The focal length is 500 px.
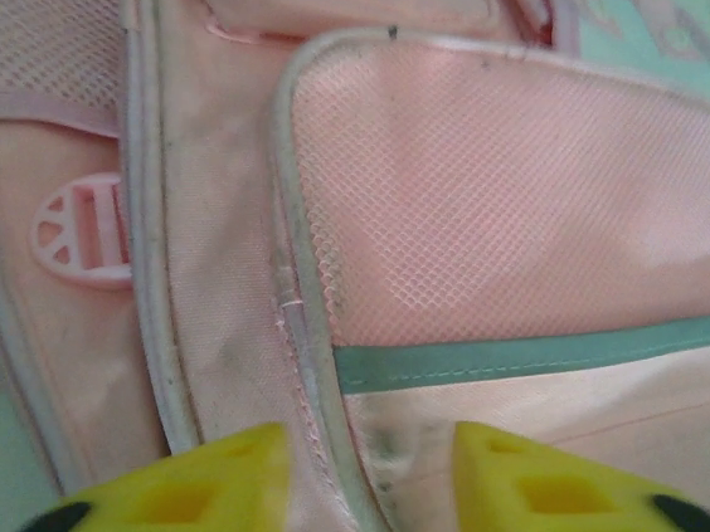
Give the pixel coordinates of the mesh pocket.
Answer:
[511, 203]

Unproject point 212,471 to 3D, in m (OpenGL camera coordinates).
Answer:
(-0.021, -0.030, -0.073)

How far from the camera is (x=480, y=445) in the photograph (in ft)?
0.259

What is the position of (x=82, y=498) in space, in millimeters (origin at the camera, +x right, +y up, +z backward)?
(-36, -31, -66)

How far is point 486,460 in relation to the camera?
74 mm

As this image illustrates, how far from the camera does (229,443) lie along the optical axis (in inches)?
3.24

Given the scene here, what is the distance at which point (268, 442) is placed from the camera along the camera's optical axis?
82 millimetres

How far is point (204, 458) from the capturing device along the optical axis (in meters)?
0.076

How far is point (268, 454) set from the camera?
7.9 centimetres

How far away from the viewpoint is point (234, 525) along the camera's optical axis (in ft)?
0.200

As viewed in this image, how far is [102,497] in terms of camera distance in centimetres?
6.6
